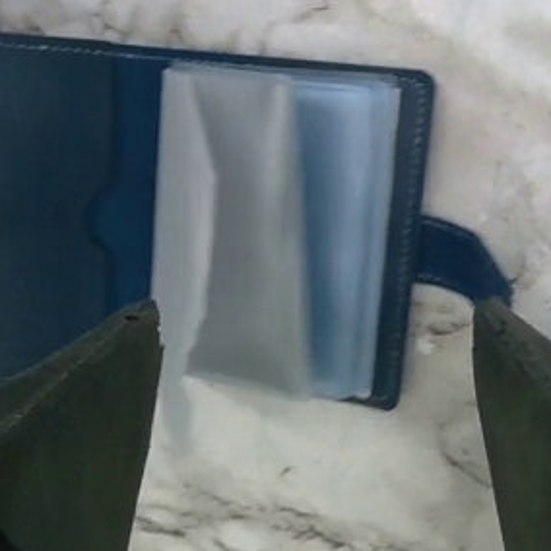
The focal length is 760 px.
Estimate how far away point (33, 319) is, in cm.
22.7
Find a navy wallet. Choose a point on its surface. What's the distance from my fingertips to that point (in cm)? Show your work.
Where the fingertips would meet: at (313, 320), depth ≈ 14.9 cm
Navy wallet: at (86, 177), depth ≈ 22.5 cm
Forward = object depth − fingertip depth = 22.5 − 14.9 = 7.6 cm
Right of the fingertips ≈ -7.0 cm
Down from the fingertips ≈ -3.2 cm
Distance = √(forward² + right² + down²) = √(7.6² + (-7.0)² + (-3.2)²) = 10.8 cm
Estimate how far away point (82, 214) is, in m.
0.227
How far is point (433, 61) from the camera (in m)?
0.227
